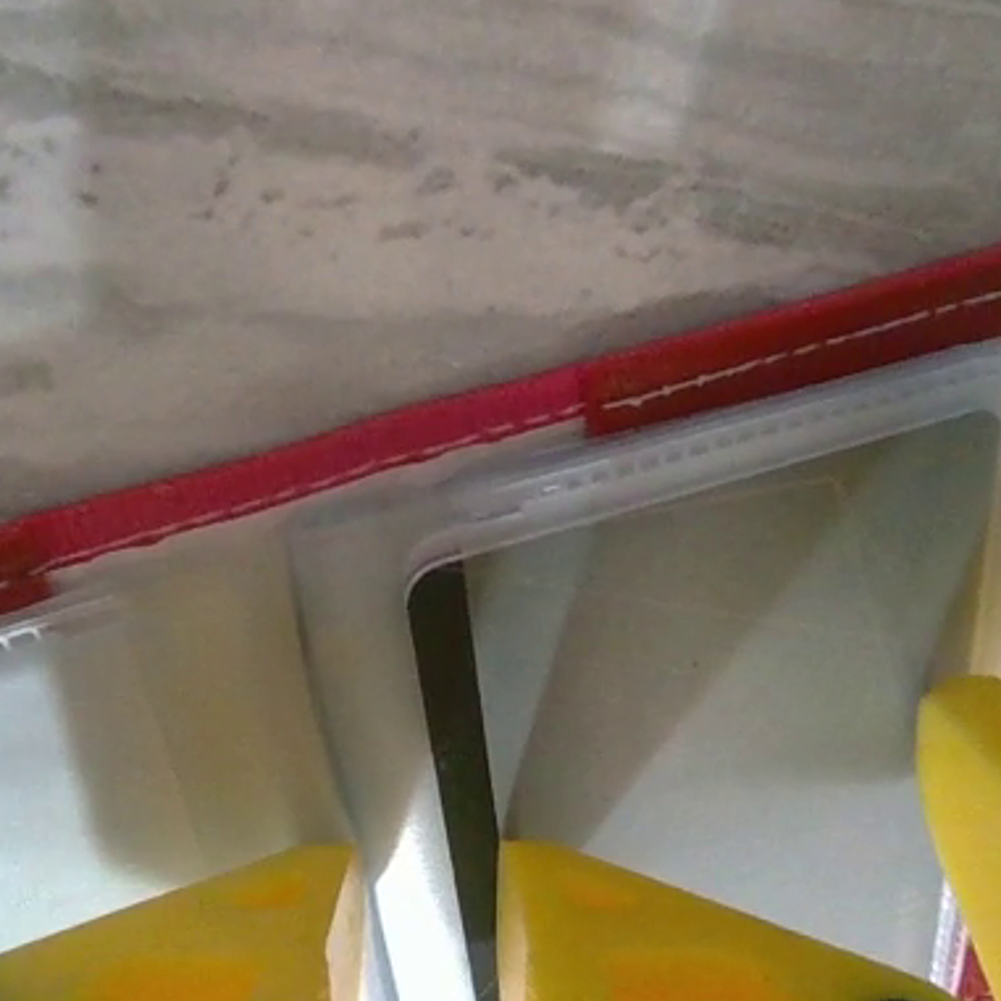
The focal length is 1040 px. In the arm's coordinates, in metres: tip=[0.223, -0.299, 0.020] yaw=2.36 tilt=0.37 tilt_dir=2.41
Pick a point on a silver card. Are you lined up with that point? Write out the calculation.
Silver card: pixel (453, 750)
Where the gripper would land: (425, 896)
Error right in the image ≈ 0.003 m
Error up in the image ≈ 0.016 m
Image right, in the arm's axes = (cos(yaw), sin(yaw)) = (cos(2.36), sin(2.36)) = (-0.710, 0.704)
Image up, in the arm's axes = (-sin(yaw), cos(yaw)) = (-0.704, -0.710)
Move = error right × image right + error up × image up = 0.003 × (-0.710, 0.704) + 0.016 × (-0.704, -0.710) = (-0.013, -0.009) m
Target = tip + move = (0.223, -0.299) + (-0.013, -0.009) = (0.210, -0.308) m
Length of the move = √((-0.013)² + (-0.009)²) = 0.016 m
Lined up (within 0.02 m)? 0.016 < 0.02, so yes
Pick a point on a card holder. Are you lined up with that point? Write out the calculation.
Card holder: pixel (821, 340)
Where the gripper would land: (425, 896)
Error right in the image ≈ 0.038 m
Error up in the image ≈ 0.047 m
Image right, in the arm's axes = (cos(yaw), sin(yaw)) = (cos(2.36), sin(2.36)) = (-0.710, 0.704)
Image up, in the arm's axes = (-sin(yaw), cos(yaw)) = (-0.704, -0.710)
Move = error right × image right + error up × image up = 0.038 × (-0.710, 0.704) + 0.047 × (-0.704, -0.710) = (-0.060, -0.007) m
Target = tip + move = (0.223, -0.299) + (-0.060, -0.007) = (0.163, -0.306) m
Length of the move = √((-0.060)² + (-0.007)²) = 0.060 m
Lined up (within 0.02 m)? 0.060 ≥ 0.02, so no
